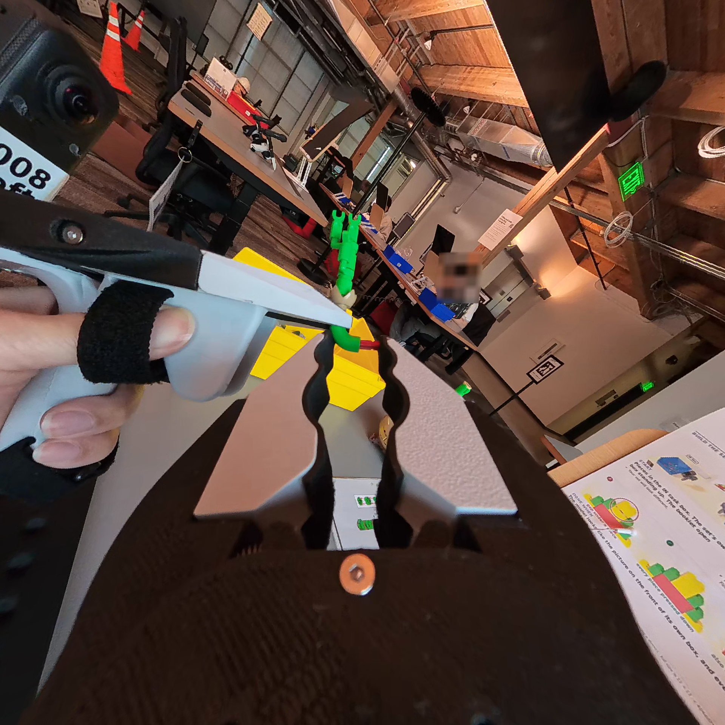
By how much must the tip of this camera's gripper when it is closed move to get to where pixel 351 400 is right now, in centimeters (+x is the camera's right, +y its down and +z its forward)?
(-1.8, 8.2, 39.3)

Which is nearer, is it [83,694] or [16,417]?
[83,694]

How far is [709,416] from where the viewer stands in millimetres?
428

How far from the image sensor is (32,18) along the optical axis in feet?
0.37

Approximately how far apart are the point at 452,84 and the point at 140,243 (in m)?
6.77

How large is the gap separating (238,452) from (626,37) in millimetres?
4076

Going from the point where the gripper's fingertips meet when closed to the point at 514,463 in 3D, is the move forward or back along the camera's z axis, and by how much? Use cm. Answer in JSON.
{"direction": "back", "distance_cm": 7.9}

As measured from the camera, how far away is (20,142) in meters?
0.13

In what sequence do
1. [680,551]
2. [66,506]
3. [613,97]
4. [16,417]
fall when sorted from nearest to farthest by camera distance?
[16,417], [66,506], [680,551], [613,97]

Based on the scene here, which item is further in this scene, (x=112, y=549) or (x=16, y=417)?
(x=16, y=417)

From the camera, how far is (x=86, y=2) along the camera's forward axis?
422.8 centimetres

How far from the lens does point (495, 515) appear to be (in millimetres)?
63

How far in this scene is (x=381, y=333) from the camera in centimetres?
360.0

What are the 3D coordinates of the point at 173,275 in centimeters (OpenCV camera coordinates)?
(-6.7, -3.1, 10.8)

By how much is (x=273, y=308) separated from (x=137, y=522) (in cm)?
8.2

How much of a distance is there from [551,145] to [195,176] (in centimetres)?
308.1

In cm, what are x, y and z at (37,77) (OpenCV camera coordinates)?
(-12.9, -11.3, 12.0)

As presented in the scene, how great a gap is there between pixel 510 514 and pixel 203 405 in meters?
0.37

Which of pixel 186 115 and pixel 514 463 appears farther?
pixel 186 115

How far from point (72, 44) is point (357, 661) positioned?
22.4cm

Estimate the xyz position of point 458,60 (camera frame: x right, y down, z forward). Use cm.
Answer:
(155.7, -486.5, 490.8)

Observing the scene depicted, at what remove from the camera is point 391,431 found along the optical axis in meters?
0.08

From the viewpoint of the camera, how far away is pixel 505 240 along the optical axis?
341.2 centimetres

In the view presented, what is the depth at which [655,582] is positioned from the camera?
36.6 centimetres

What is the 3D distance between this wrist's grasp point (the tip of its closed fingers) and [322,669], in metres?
0.12

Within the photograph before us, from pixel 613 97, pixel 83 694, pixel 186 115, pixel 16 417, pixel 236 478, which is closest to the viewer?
pixel 83 694

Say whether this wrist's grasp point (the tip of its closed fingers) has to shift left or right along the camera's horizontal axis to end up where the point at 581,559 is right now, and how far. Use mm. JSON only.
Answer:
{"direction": "right", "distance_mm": 42}
